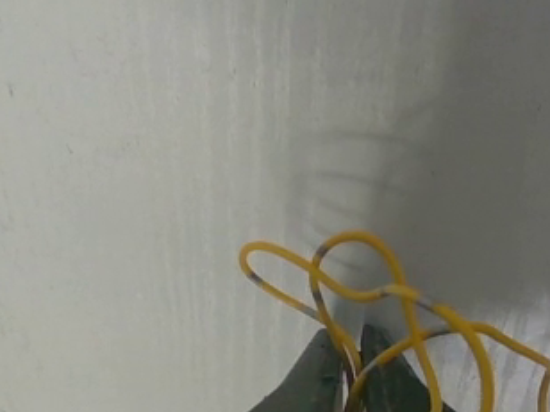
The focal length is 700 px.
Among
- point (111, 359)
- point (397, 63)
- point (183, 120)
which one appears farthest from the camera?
point (111, 359)

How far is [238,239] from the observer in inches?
5.84

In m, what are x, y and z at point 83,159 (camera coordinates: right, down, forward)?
(-0.041, -0.010, 0.156)

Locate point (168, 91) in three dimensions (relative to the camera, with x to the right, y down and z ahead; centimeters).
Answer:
(-2.0, -2.1, 13.6)

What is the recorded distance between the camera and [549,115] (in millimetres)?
105

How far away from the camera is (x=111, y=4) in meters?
0.131

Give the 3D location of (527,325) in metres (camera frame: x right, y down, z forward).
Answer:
(0.048, 0.023, 0.127)

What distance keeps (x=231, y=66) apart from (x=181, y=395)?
99mm

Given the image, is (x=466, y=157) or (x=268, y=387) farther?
(x=268, y=387)

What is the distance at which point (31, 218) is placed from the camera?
17.5cm

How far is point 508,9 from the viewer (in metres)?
0.100

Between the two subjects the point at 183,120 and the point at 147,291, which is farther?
the point at 147,291

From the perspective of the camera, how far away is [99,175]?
0.157m

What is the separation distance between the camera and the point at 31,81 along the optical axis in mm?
150

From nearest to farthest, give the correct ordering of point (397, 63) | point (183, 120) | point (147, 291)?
point (397, 63)
point (183, 120)
point (147, 291)

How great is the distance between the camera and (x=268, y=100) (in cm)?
12.7

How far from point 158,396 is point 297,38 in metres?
0.116

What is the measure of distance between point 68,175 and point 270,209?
0.162 ft

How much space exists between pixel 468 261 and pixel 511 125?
2.8cm

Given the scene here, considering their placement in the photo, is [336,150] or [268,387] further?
[268,387]

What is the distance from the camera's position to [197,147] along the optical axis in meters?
0.140

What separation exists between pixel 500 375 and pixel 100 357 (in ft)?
0.361

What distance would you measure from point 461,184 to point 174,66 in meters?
0.057
